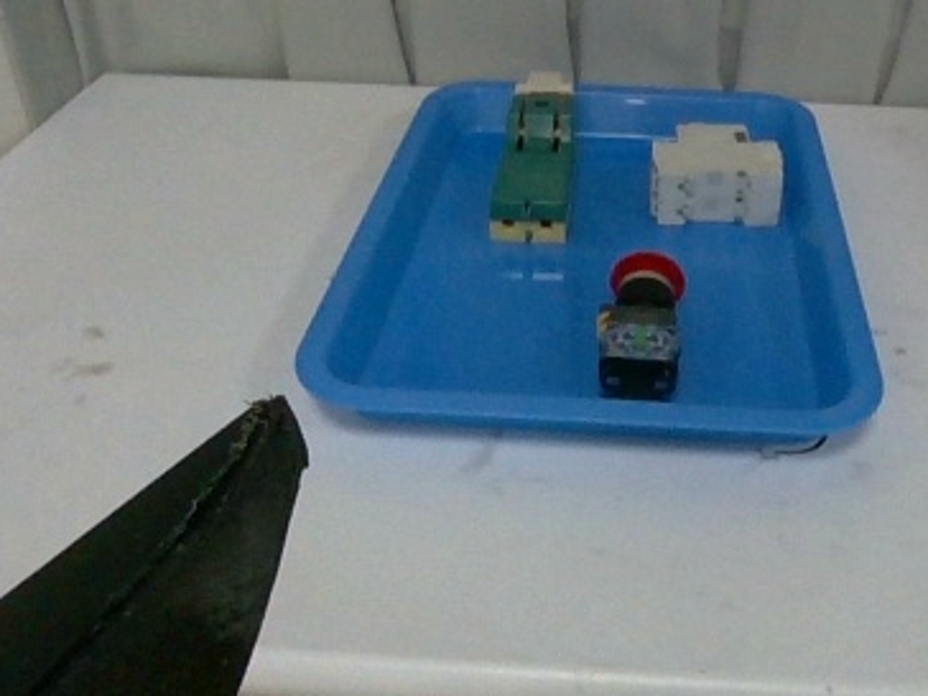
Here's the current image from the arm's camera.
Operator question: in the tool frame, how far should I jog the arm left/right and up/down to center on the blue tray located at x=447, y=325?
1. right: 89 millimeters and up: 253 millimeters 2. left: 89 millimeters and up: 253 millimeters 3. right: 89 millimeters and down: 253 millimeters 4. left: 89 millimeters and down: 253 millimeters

4

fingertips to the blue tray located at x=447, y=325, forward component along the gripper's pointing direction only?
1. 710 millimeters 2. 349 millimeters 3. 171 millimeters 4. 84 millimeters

2

